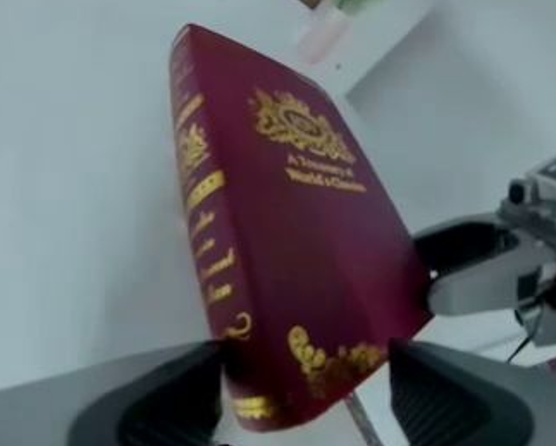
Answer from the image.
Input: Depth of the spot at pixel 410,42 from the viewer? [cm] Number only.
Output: 53
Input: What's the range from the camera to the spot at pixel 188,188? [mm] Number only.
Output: 121
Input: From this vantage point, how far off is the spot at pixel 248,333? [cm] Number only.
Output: 9
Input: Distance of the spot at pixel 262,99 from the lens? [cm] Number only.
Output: 14
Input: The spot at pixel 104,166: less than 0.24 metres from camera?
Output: Yes.
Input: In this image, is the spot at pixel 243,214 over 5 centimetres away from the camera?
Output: Yes.
